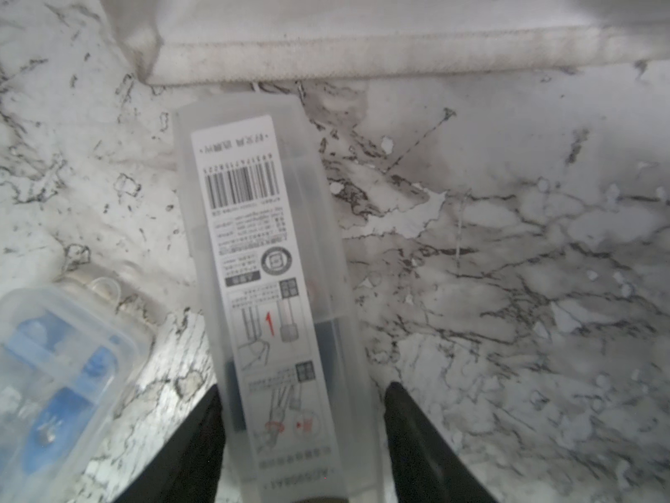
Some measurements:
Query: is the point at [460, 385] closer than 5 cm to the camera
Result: no
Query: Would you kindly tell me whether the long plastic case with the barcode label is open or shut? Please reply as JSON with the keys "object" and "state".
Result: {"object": "long plastic case", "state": "shut"}
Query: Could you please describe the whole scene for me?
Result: A long translucent case with a white label, showing a barcode and small diagrams, rests on a white and grey marbled surface, with dark gripper fingers at the bottom of the view. To the left is part of another clear container with blue contents, and a whitish item with a stitched-looking edge runs along the top.
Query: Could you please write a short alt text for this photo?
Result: A translucent plastic case with a printed label lies on a marbled surface between two dark gripper fingers.
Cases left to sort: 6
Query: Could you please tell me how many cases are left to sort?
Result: 6 cases are left.
